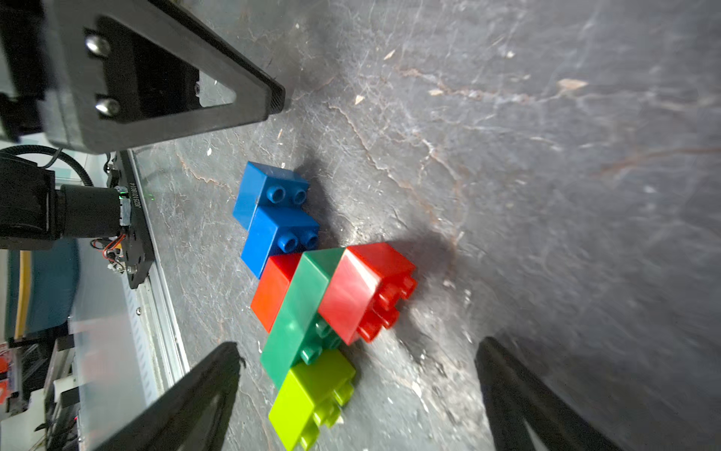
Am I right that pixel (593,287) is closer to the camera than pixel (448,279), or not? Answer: yep
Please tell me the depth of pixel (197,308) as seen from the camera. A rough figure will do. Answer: Pixel (197,308) sits 0.24 m from the camera.
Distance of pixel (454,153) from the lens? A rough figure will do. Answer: Pixel (454,153) appears at a camera distance of 0.11 m.
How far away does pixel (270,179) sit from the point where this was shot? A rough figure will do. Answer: Pixel (270,179) has a depth from the camera of 0.13 m.
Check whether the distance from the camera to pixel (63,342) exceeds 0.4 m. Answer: yep
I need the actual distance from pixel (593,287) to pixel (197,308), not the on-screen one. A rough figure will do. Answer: Measured in 3D, the distance from pixel (593,287) to pixel (197,308) is 0.28 m.
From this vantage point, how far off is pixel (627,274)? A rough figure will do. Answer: Seen from the camera, pixel (627,274) lies at a depth of 0.08 m.
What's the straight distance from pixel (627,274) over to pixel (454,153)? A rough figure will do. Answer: The 3D distance between pixel (627,274) and pixel (454,153) comes to 0.07 m.
